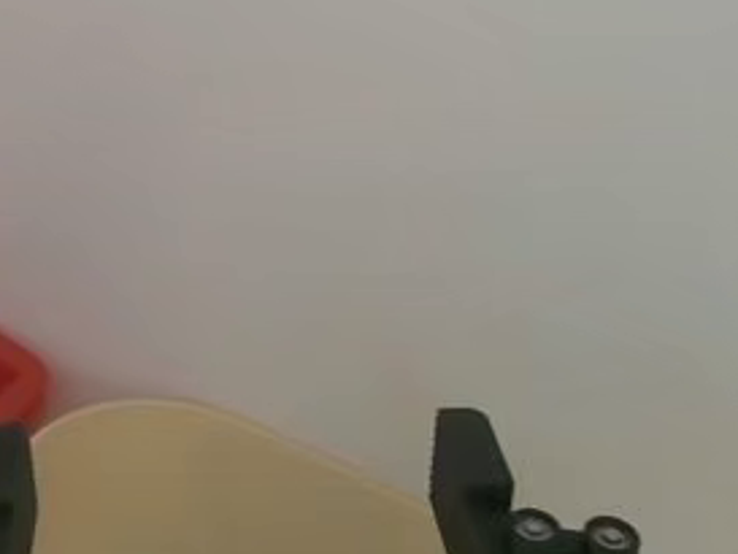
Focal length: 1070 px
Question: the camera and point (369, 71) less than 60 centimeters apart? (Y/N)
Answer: Y

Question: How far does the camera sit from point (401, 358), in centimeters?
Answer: 32.8 centimeters

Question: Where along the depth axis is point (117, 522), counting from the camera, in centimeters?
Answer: 34.7 centimeters

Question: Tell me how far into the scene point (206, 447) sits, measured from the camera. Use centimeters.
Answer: 34.3 centimeters

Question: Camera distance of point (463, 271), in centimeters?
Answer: 30.9 centimeters

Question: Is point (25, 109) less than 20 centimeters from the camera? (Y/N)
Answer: N

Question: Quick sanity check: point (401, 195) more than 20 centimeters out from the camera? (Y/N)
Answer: Y

